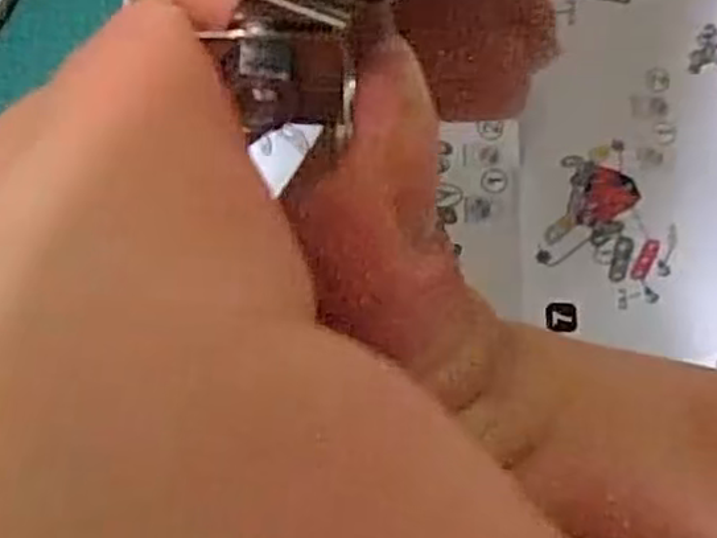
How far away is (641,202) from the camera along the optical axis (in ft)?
0.61

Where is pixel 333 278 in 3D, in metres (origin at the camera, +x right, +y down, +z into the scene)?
(-0.002, 0.001, 0.071)

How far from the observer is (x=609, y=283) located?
0.600ft

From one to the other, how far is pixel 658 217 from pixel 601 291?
2.0cm

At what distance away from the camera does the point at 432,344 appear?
7.1cm

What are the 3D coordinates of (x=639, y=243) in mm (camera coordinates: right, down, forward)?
(57, -6, 184)

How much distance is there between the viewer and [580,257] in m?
0.18

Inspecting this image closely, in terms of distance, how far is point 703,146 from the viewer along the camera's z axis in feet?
0.62

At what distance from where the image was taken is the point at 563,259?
182 millimetres

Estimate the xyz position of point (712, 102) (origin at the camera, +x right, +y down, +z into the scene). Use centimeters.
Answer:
(7.4, -3.6, 19.1)

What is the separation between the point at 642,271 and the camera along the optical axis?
18.4cm

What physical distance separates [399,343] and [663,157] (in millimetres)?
134

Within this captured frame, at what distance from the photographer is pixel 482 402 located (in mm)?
74

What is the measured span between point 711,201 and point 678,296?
2.1 cm

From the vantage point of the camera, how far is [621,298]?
18.3cm

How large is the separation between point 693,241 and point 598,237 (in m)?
0.02
